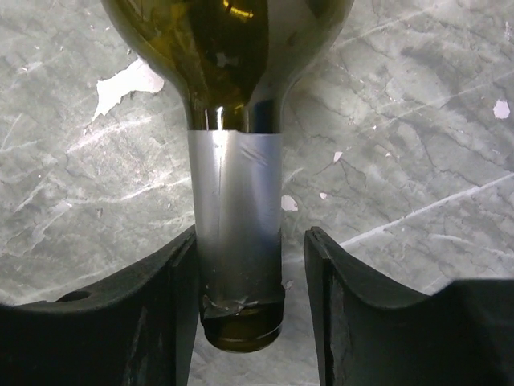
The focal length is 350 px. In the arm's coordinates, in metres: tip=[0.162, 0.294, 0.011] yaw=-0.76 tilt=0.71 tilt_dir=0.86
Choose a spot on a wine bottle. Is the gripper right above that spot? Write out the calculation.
Wine bottle: pixel (231, 48)
Where the gripper would land: (256, 235)
Gap right in the picture ≈ -0.003 m
Gap up in the picture ≈ 0.066 m
Picture right, in the arm's axes = (cos(yaw), sin(yaw)) = (cos(-0.76), sin(-0.76)) = (0.725, -0.689)
Picture up, in the arm's axes = (-sin(yaw), cos(yaw)) = (0.689, 0.725)
Move = gap right × picture right + gap up × picture up = -0.003 × (0.725, -0.689) + 0.066 × (0.689, 0.725) = (0.043, 0.050) m
Target = tip + move = (0.162, 0.294) + (0.043, 0.050) = (0.205, 0.344) m
Length of the move = √(0.043² + 0.050²) = 0.066 m
Lined up (within 0.02 m)? 0.066 ≥ 0.02, so no
